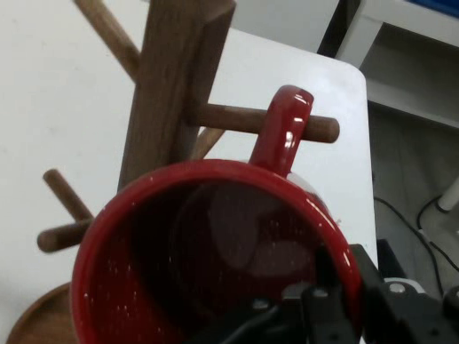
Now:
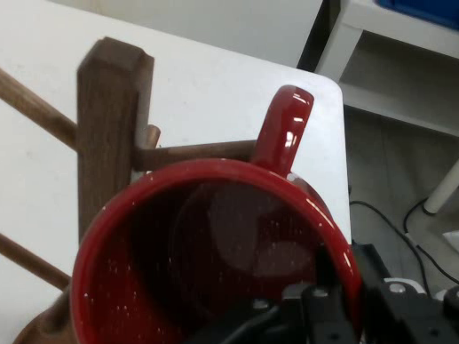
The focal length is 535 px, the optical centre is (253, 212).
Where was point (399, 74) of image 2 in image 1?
[417, 69]
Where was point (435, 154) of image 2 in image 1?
[450, 151]
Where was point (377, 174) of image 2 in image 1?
[392, 170]
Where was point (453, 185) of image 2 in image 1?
out of view
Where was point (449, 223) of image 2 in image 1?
out of view
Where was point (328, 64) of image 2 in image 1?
[347, 55]
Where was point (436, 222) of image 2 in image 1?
[450, 220]
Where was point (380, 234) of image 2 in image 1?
[393, 229]
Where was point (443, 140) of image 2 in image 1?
[458, 137]
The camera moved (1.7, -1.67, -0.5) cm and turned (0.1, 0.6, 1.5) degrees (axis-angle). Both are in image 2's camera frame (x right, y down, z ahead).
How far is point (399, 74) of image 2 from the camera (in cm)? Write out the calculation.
Same point in image 1: (417, 69)
Lens distortion: small
With the camera's turn undone = (417, 69) rotated by (-0.1, -0.6, -1.5) degrees = (407, 66)
Shift in x = 407 - 399 = 8 px, too small to triangulate
Depth ≈ 136.4 cm
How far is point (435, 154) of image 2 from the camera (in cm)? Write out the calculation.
Same point in image 1: (450, 151)
Lens distortion: small
With the camera's turn undone = (450, 151) rotated by (-0.1, -0.6, -1.5) degrees = (442, 147)
Shift in x = 442 - 435 = 7 px, too small to triangulate
Depth ≈ 155.4 cm
